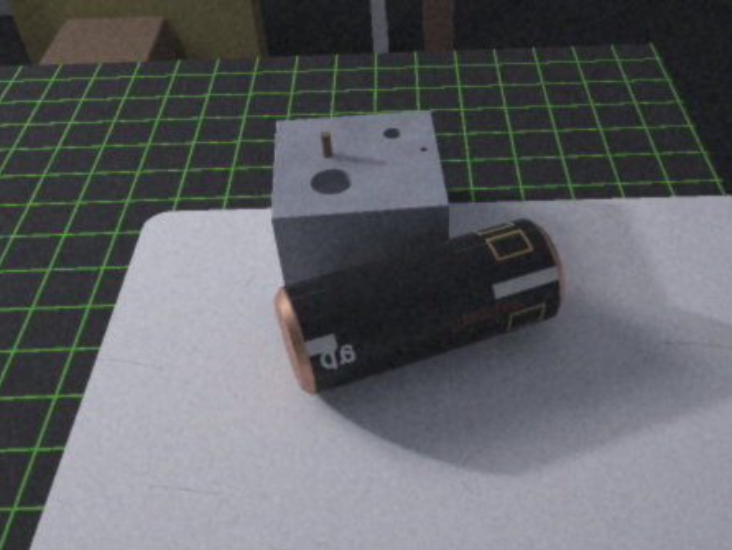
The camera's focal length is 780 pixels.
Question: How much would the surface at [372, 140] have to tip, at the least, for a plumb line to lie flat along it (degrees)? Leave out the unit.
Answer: 90

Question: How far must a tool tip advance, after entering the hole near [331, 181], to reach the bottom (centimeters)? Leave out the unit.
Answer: 0.9

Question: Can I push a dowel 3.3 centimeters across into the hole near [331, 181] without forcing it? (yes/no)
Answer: no

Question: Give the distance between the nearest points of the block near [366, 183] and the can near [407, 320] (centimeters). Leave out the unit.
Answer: 0.8

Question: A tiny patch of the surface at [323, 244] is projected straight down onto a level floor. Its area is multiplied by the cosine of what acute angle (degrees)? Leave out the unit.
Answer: 90

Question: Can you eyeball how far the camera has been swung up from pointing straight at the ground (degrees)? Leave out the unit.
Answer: 47

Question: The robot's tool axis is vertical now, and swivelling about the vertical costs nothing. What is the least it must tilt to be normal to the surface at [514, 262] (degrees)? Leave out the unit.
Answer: 30

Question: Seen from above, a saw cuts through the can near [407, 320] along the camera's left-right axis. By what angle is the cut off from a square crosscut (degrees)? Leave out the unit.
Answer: 74

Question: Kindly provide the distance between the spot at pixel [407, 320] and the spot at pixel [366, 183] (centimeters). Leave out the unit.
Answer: 9.1

